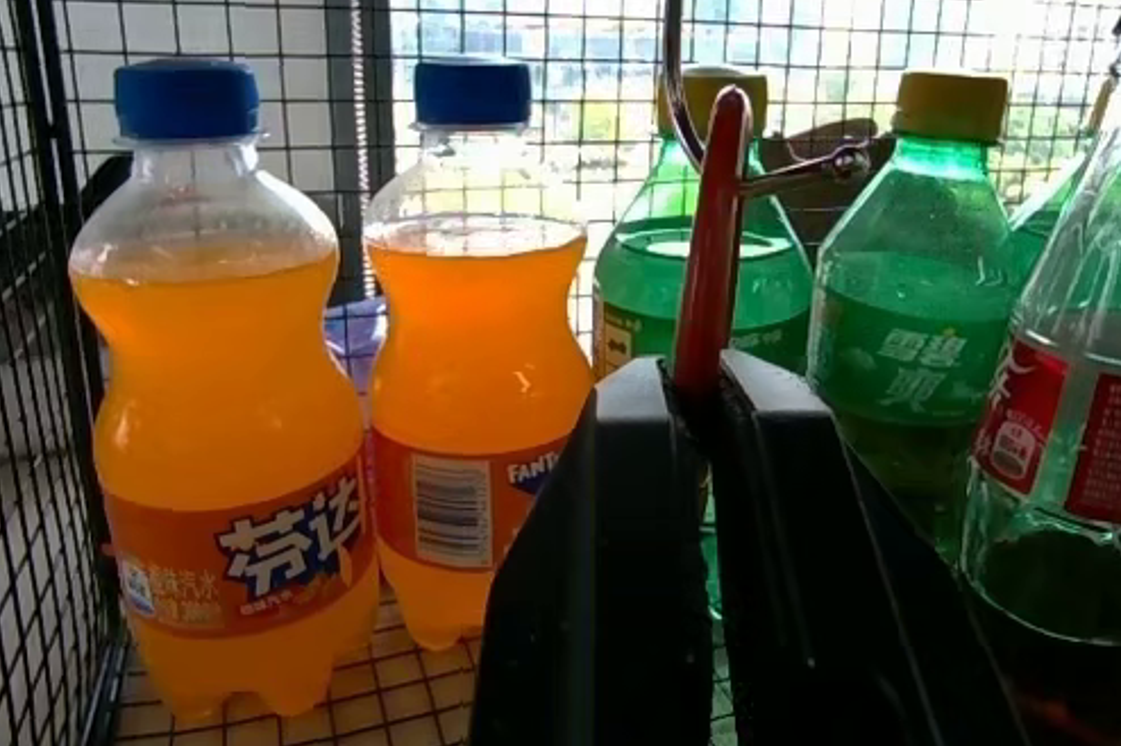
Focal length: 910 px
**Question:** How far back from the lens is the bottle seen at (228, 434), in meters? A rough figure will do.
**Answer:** 0.20 m.

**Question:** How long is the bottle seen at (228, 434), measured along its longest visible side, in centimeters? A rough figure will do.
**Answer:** Roughly 15 cm.

